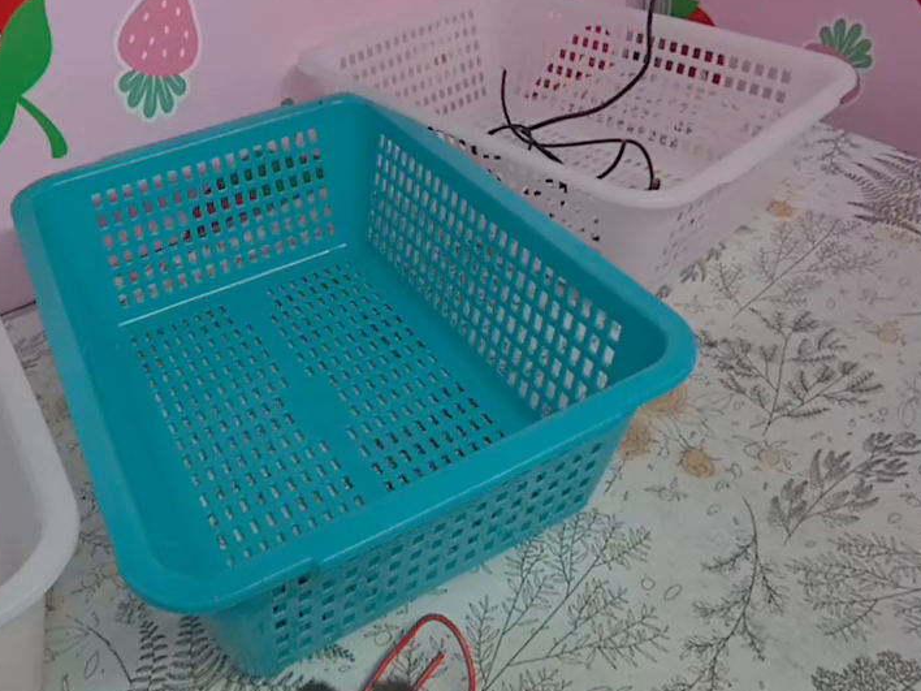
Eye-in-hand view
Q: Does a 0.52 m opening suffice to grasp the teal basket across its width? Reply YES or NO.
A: YES
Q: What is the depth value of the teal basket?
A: 0.553 m
